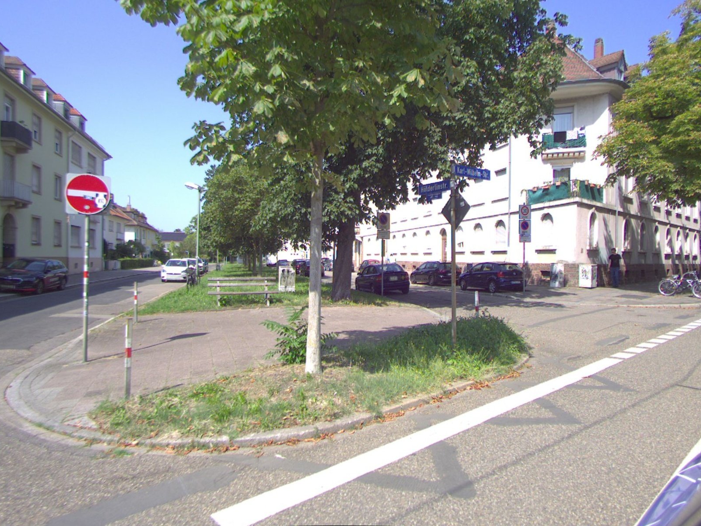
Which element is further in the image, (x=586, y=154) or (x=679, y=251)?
(x=679, y=251)

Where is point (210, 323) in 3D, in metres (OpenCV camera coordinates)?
(-3.08, 1.28, 9.54)

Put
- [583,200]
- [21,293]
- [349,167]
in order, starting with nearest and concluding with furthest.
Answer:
[349,167] < [21,293] < [583,200]

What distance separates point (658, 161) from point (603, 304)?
609 cm

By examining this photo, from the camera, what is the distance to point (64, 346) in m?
7.77

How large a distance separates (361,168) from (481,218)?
17.6 metres

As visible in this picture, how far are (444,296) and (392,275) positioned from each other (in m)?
2.58

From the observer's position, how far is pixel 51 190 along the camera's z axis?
30357 mm

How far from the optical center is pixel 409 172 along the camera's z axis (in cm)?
1286

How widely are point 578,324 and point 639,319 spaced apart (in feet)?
7.43

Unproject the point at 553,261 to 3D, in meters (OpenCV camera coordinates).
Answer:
(9.93, -0.09, 21.56)

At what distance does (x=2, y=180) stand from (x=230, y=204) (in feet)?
43.3

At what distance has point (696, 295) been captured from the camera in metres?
17.8

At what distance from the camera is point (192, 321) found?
975 centimetres

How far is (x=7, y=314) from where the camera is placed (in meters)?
11.2

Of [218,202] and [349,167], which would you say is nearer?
[349,167]

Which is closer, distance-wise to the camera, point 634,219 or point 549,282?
point 549,282

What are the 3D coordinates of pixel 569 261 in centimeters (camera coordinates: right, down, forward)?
(1045, -8, 2099)

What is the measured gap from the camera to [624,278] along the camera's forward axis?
2457 cm

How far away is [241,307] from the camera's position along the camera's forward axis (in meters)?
12.0

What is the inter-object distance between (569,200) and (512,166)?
503 centimetres

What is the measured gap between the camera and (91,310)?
493 inches

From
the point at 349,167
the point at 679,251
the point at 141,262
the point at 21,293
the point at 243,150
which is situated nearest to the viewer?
the point at 243,150
